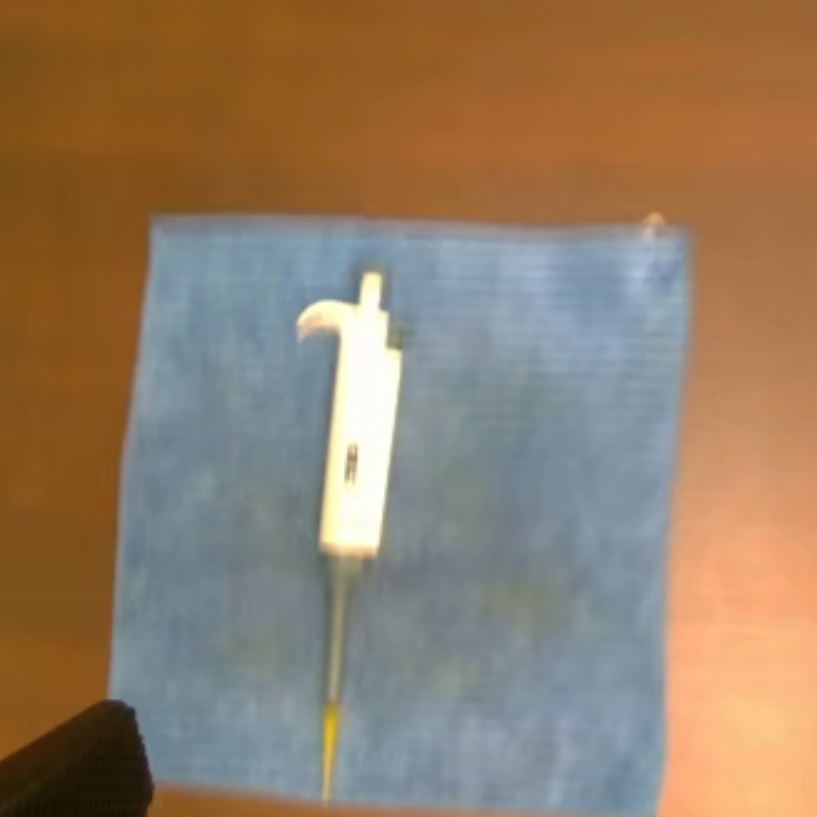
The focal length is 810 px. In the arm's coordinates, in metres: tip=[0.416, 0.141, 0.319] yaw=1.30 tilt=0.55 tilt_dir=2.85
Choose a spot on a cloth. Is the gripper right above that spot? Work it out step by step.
Cloth: pixel (508, 615)
Spot straight below the gripper: (500, 572)
Gap right in the picture ~ 0.004 m
Gap up in the picture ~ -0.022 m
Picture right, in the arm's axes = (cos(yaw), sin(yaw)) = (cos(1.30), sin(1.30)) = (0.267, 0.964)
Picture up, in the arm's axes = (-sin(yaw), cos(yaw)) = (-0.964, 0.267)
Move = gap right * picture right + gap up * picture up = 0.004 * (0.267, 0.964) + (-0.022) * (-0.964, 0.267) = (0.022, -0.002) m
Goal = tip + move = (0.416, 0.141) + (0.022, -0.002) = (0.438, 0.139) m
Length of the move = sqrt(0.022**2 + (-0.002)**2) = 0.022 m
Lined up (within 0.02 m)? 0.022 >= 0.02, so no
